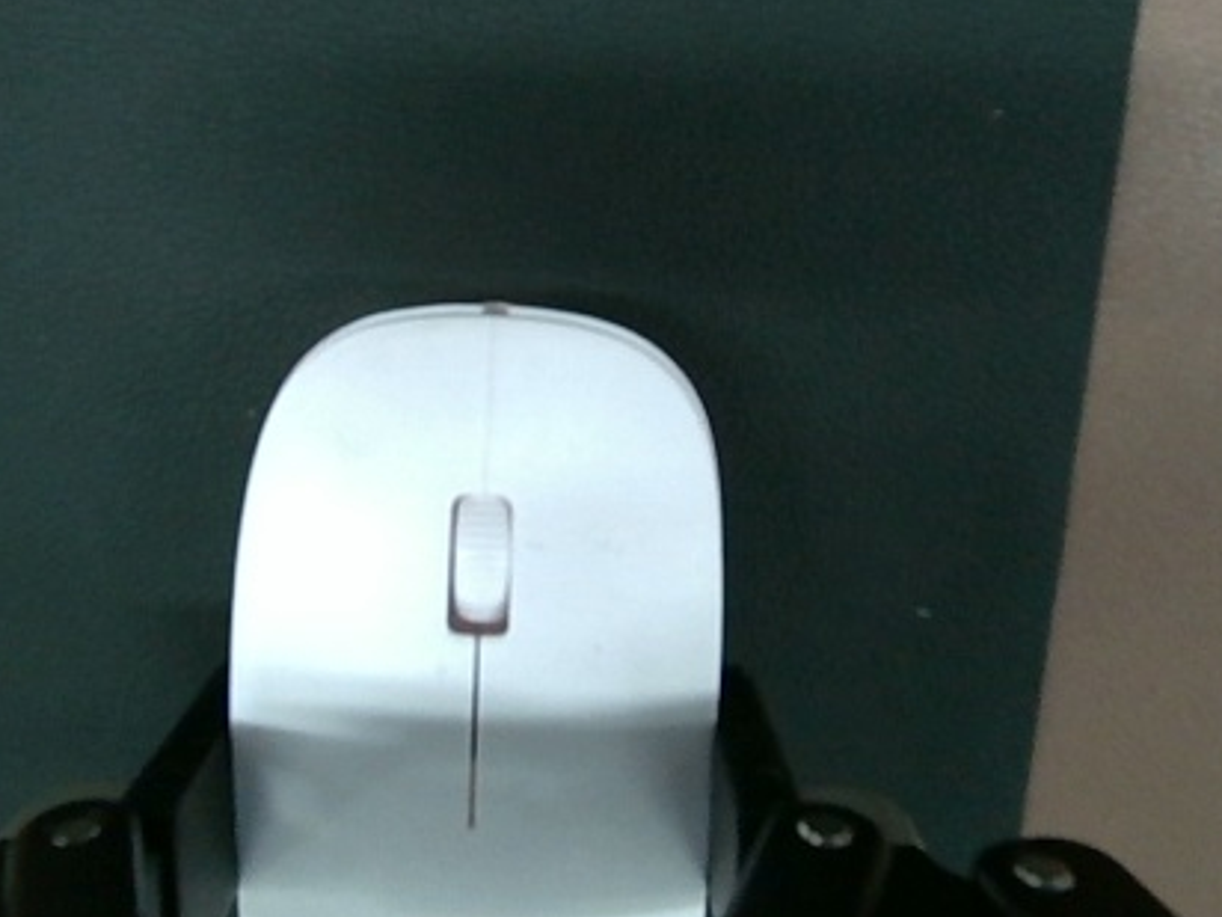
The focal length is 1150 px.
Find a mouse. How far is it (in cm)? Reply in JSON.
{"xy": [473, 654], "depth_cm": 13.7}
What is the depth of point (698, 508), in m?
0.140
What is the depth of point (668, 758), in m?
0.139
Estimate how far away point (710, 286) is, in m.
0.165
